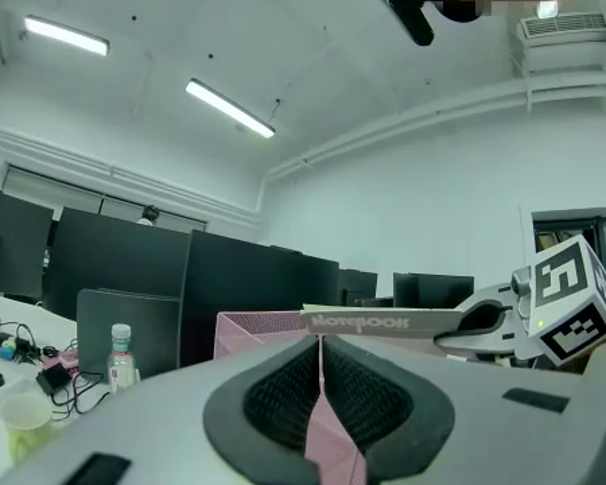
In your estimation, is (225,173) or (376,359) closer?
(376,359)

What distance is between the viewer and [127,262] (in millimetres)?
585

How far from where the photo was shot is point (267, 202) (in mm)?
4047

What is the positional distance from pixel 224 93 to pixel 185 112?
0.78 metres

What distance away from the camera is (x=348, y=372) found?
0.255 ft

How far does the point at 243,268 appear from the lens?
0.48 meters

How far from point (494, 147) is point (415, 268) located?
5.239 feet

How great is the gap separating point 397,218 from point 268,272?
2099 mm

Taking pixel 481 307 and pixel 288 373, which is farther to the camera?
pixel 481 307

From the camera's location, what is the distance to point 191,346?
0.36m

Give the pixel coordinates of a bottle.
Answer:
(123,354)

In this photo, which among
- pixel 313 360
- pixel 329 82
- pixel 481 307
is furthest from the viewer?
pixel 329 82

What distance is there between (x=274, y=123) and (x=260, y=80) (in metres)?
0.81

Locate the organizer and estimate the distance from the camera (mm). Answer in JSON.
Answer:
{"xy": [256, 330], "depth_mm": 393}

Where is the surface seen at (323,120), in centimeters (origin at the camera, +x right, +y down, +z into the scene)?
(30.4, -188.0, 282.5)

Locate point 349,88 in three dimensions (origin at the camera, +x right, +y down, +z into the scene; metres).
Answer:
(0.573, -1.982, 2.179)

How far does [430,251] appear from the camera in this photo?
1900mm

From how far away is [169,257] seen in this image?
643 millimetres

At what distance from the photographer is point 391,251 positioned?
2213mm
